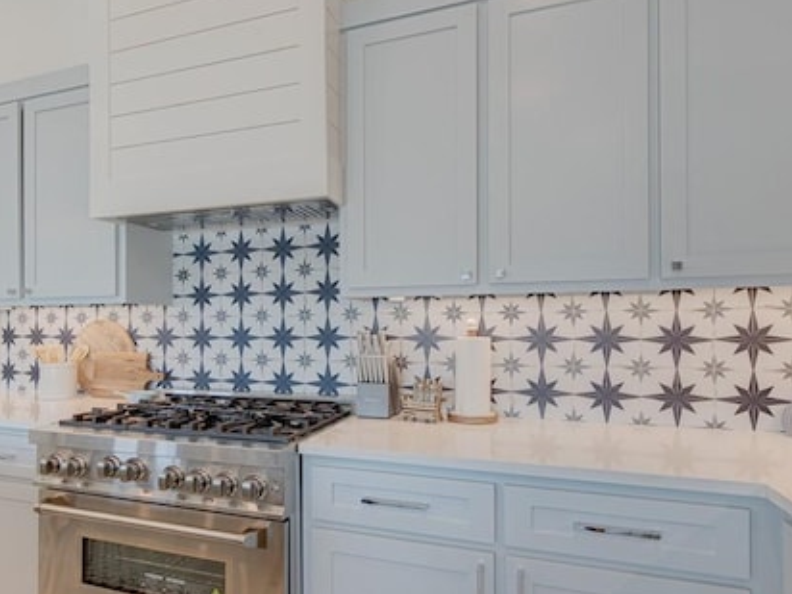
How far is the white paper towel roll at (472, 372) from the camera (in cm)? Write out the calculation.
Edges: (473, 335), (472, 420)
Physical size ≈ 29.3 cm
Size in pixels = √((473 − 472)² + (420 − 335)²) = 85 px
Focal length ≈ 560 px
Depth = focal length × physical size ÷ size in pixels = 560 × 29.3 ÷ 85 = 193.0 cm
